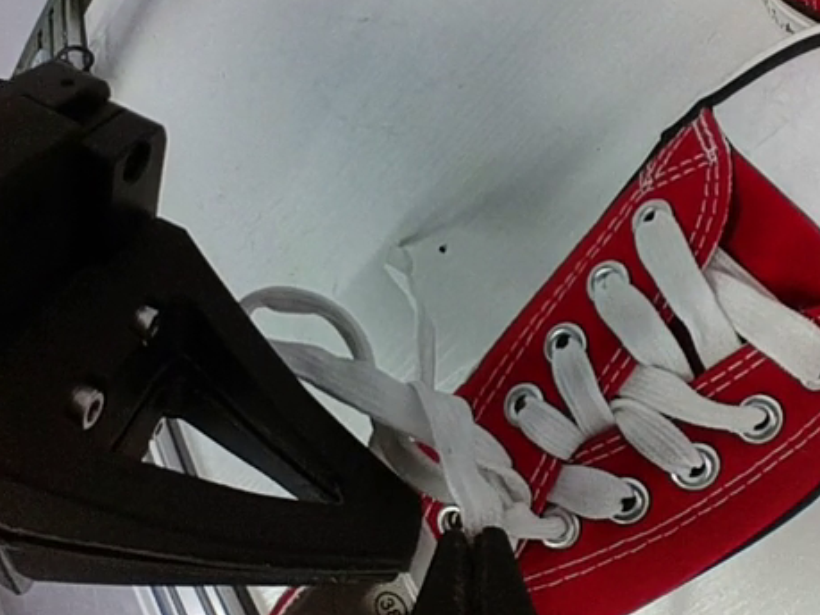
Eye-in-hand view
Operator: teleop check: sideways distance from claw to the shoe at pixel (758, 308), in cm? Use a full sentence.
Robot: I need to move sideways to line up with the shoe at pixel (758, 308), and the move is 5.3 cm to the right.
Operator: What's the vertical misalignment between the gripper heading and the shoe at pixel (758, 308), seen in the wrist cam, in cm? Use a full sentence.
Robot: In gripper coordinates, the vertical delta from the gripper's pointing axis to the shoe at pixel (758, 308) is 2.6 cm up.
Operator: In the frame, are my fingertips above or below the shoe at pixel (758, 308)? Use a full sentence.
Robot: In the frame, the fingertips are below the shoe at pixel (758, 308).
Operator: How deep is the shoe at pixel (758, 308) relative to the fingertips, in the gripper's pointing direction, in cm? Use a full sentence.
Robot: The gripper's remaining advance to be level with the shoe at pixel (758, 308) is 3.3 cm.
